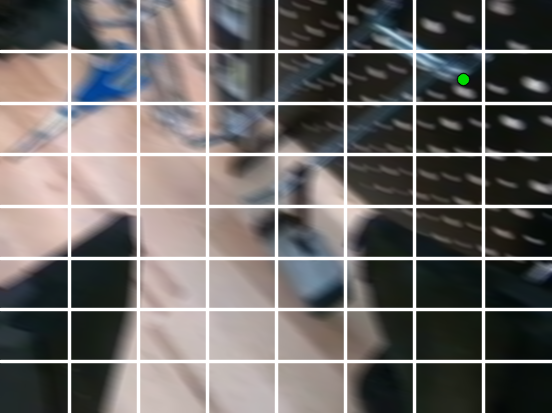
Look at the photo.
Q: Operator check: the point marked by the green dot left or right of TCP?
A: Right.
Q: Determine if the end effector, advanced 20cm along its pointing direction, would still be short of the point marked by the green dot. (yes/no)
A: No.
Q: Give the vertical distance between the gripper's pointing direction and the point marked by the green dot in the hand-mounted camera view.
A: 0.9cm up.
